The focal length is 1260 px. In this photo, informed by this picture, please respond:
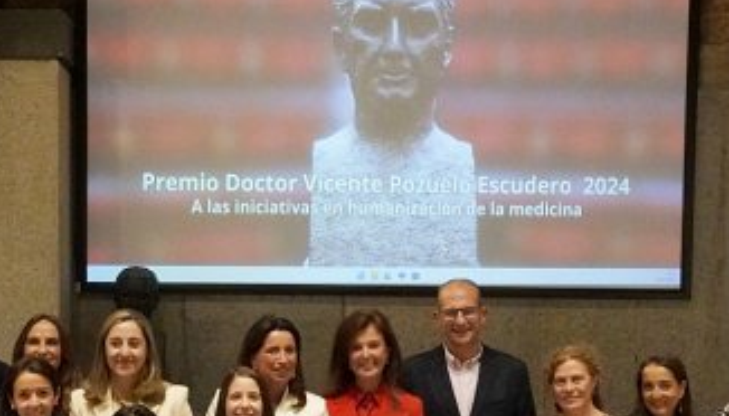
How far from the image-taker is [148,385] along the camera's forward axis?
4.32 metres

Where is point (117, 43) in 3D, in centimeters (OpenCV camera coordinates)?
(-129, -85, 658)

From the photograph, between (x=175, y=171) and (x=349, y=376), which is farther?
(x=175, y=171)

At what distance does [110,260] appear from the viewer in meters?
6.58

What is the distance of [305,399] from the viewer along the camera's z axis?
14.4ft

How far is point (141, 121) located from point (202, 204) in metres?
0.53

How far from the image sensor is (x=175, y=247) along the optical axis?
21.8ft

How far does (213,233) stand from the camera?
21.9 feet

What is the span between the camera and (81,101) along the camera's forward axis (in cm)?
653

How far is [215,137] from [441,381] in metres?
2.46

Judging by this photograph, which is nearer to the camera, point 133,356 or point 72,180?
point 133,356

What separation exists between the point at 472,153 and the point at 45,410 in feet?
11.1

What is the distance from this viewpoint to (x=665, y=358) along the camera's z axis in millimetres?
4521

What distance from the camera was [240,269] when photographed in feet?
22.0

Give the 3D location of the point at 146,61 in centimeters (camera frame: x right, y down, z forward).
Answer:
(-114, -76, 659)

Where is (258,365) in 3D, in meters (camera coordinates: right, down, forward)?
(-0.37, 0.55, 4.40)

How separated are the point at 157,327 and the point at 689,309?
2900mm

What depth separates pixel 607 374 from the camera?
6.95 meters

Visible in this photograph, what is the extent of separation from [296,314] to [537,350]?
1.33m

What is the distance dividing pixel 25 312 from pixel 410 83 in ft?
7.68

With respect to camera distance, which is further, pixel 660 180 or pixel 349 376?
pixel 660 180
